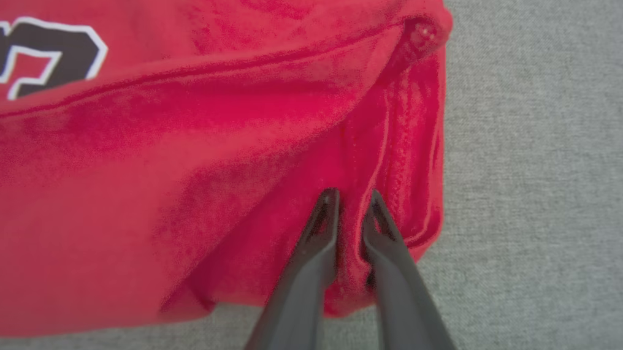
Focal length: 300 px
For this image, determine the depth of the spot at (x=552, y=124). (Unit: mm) 114 mm
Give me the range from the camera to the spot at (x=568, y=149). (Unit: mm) 111 mm
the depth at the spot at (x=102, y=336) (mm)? 95 mm
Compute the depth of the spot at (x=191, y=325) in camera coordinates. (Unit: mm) 96 mm
